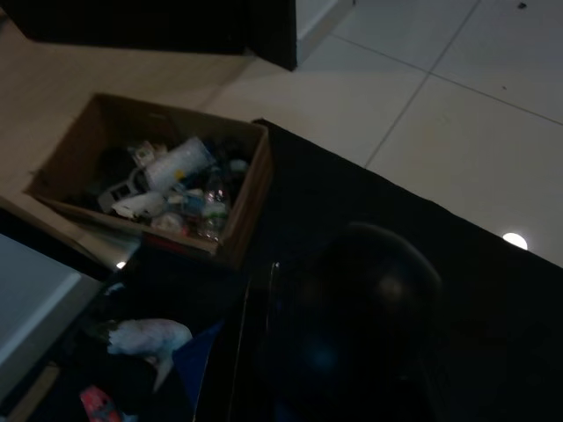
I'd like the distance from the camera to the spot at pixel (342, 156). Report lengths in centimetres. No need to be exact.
roughly 81 centimetres
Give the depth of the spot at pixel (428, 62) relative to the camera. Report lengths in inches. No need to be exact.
roughly 36 inches
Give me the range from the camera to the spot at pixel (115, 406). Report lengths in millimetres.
roughly 614 millimetres
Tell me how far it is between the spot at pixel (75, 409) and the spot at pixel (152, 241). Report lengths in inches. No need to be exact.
roughly 13 inches
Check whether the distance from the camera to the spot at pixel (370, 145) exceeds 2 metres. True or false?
false
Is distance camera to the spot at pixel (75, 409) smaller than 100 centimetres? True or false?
true
